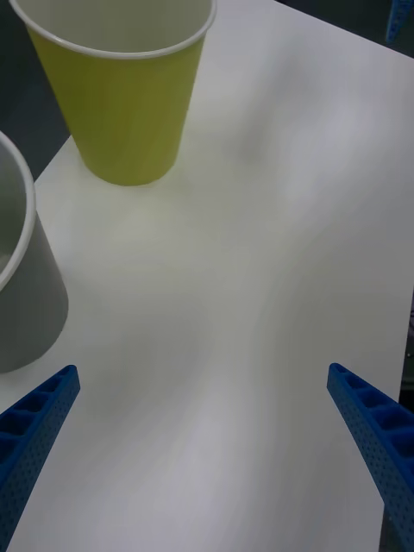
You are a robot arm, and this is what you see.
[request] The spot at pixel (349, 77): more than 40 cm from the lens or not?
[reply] Yes
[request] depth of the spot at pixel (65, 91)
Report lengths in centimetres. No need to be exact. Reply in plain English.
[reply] The depth of the spot at pixel (65, 91) is 37 cm.
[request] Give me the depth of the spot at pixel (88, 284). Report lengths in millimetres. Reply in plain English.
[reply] From the lens, the spot at pixel (88, 284) is about 463 mm away.
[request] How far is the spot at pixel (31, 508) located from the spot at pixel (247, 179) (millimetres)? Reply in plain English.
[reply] The distance of the spot at pixel (31, 508) from the spot at pixel (247, 179) is about 531 mm.
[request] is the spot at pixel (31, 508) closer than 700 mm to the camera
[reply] Yes
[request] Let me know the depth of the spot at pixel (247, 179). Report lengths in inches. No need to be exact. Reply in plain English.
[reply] The camera sees the spot at pixel (247, 179) at a depth of 23 in.
